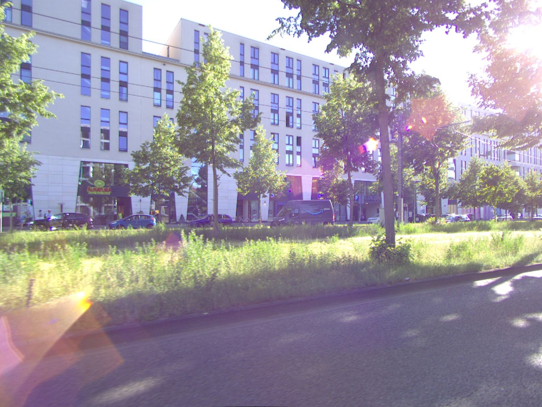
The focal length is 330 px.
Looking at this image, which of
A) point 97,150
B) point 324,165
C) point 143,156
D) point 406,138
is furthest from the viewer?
point 97,150

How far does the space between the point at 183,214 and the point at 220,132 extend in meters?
25.3

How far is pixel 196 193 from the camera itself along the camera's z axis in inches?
1711

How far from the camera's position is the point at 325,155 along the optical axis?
22576mm

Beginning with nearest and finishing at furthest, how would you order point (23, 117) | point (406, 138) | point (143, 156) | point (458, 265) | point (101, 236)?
point (458, 265) < point (101, 236) < point (23, 117) < point (143, 156) < point (406, 138)

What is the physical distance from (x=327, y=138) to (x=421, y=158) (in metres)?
12.0

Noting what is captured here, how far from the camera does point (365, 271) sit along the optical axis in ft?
20.7

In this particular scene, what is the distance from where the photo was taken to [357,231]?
20.1 m

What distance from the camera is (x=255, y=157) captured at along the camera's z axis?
1278 inches

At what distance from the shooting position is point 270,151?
32.8 metres

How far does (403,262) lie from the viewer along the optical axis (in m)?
7.80

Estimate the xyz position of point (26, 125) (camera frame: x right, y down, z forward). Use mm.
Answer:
(-11086, -3389, 14602)

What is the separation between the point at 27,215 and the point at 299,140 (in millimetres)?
36774

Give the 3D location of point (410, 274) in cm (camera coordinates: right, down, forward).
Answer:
(276, 136, 673)

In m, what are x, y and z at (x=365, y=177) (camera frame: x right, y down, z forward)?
(16.79, -4.44, 60.57)

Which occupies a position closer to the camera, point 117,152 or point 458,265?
point 458,265

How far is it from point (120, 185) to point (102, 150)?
13.9 ft

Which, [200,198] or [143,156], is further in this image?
[200,198]

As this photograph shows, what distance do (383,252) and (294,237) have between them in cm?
822

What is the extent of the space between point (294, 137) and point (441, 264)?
45604mm

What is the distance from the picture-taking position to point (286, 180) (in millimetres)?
33204

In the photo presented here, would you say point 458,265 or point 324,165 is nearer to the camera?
point 458,265

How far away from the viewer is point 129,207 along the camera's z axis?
4387 centimetres
